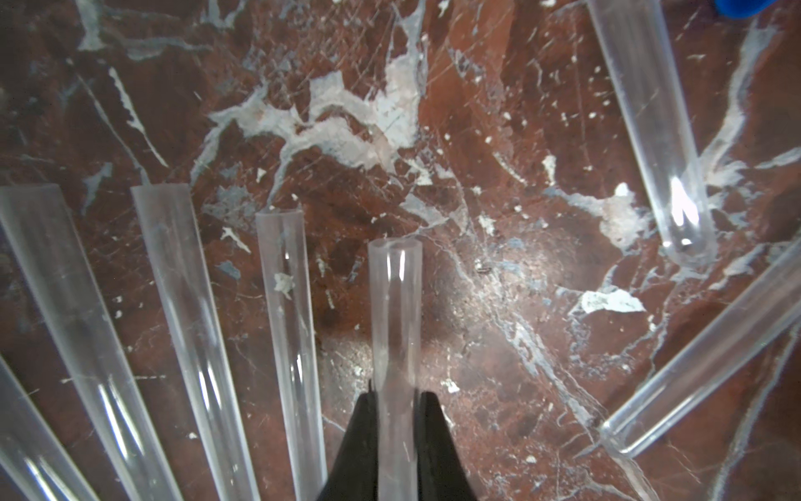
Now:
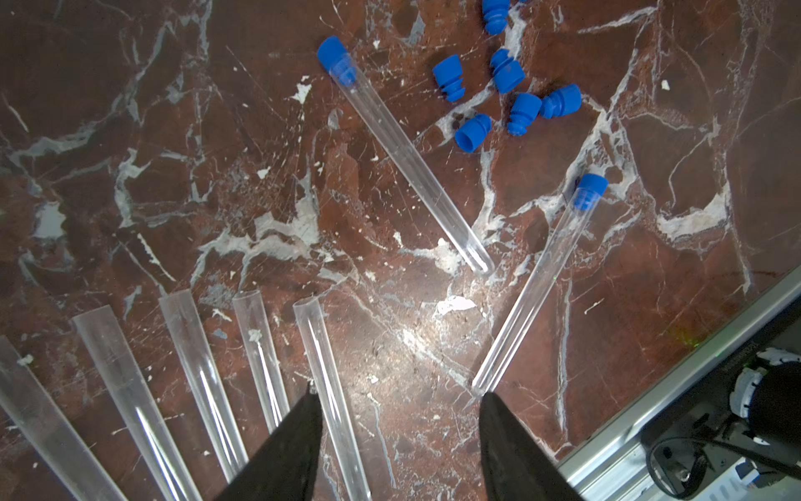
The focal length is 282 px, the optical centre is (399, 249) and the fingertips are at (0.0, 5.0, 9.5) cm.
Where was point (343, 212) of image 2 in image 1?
[466, 98]
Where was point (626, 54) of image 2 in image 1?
out of view
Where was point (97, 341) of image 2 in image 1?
[35, 241]
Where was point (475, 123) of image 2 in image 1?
out of view
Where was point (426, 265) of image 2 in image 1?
[584, 226]
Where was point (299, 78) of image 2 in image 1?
out of view
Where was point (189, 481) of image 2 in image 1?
[164, 468]
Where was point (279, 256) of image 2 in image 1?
[343, 158]
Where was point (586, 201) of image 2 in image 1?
out of view
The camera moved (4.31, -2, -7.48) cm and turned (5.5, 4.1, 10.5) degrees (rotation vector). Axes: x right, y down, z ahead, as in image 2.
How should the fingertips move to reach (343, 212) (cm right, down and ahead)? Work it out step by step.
Same point in image 1: (466, 98)
Lens distortion: small
Corrected for the turn = (466, 98) rotated by (-5.5, -4.1, -10.5) degrees = (418, 125)
Parallax in y = 125 - 212 = -87 px
Pixels from centre = 125 - 249 = -124 px
Depth = (focal length × move down - pixels from centre × move ahead) / parallax = (282 × (-2) - (-124) × (-7.48)) / (-87) = (-564 - 927.52) / (-87) = -1491.52 / (-87) = 17.1 cm
Right of the camera = (x - centre x) × depth / focal length = (343 - 399) × 17.1 / 282 = -3.4 cm
Down from the camera = (y - centre y) × depth / focal length = (212 - 249) × 17.1 / 282 = -2.2 cm
From the fingertips = (right, down, depth) - fingertips = (-3.4, -2.2, 17.1) - (0.0, 5.0, 9.5) = (-3.4, -7.2, 7.6) cm
Between the fingers? no
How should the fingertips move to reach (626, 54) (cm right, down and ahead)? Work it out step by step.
Same point in image 1: out of view, so can't triangulate
Estimated depth ≈ 18.8 cm
Right of the camera ≈ 15.2 cm
Down from the camera ≈ -12.3 cm
From the fingertips = (right, down, depth) - fingertips = (15.2, -12.3, 18.8) - (0.0, 5.0, 9.5) = (15.2, -17.3, 9.3) cm
Between the fingers? no
